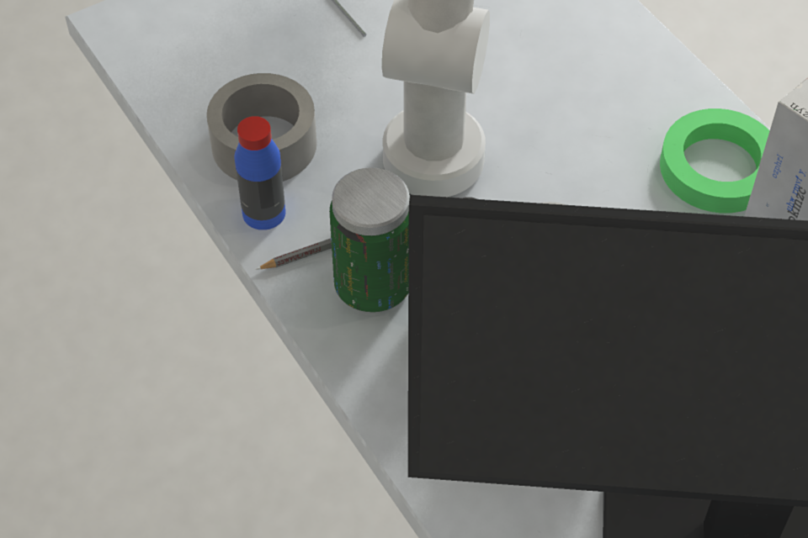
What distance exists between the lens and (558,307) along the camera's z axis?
953 millimetres

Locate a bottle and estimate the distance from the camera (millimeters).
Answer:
[259,175], 1373 millimeters

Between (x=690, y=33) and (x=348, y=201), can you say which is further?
(x=690, y=33)

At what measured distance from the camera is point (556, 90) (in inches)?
60.93

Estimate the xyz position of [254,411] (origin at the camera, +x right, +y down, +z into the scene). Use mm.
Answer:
(-240, 230, 2410)

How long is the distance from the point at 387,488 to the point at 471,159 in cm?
34.2

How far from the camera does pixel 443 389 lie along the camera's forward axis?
1.04 meters

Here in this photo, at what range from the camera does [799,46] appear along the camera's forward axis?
289.5 centimetres

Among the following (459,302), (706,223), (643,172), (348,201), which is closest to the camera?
(706,223)

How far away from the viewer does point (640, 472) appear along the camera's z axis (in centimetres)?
111.5

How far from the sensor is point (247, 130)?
1351 mm

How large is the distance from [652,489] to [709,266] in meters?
0.29

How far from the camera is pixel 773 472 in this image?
1.10 m

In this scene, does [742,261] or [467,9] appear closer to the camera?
[742,261]

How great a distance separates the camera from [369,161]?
1.49m

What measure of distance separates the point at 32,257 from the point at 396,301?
1376 millimetres

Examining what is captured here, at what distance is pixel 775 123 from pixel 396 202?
1.088ft

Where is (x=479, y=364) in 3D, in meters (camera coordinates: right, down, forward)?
(0.051, 0.065, 1.014)
